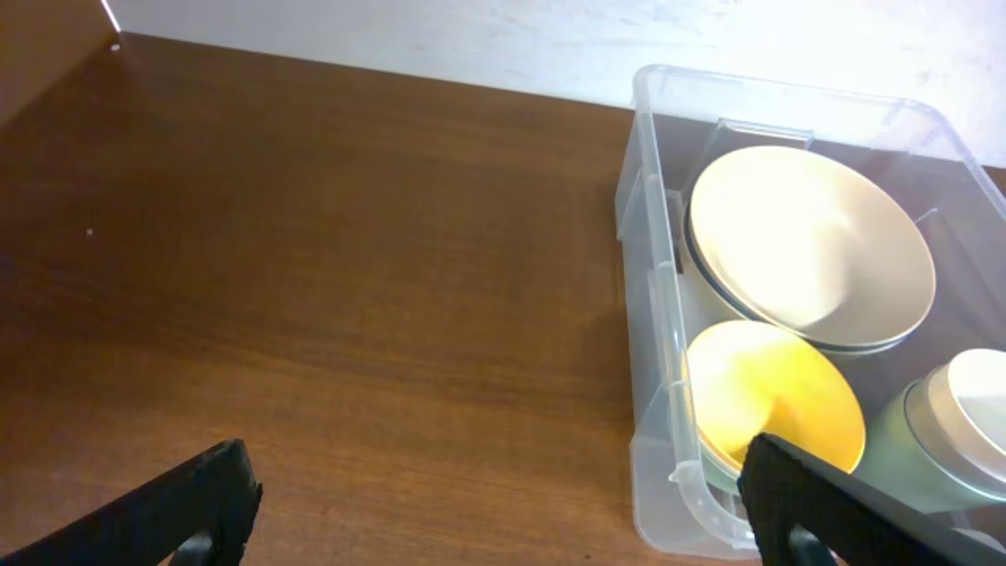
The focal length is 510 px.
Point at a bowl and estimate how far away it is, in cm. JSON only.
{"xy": [808, 246], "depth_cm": 48.0}
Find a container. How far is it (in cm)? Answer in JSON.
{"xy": [708, 115], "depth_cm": 48.0}
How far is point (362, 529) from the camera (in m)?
0.333
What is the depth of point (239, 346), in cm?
40.2
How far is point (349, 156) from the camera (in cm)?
54.5
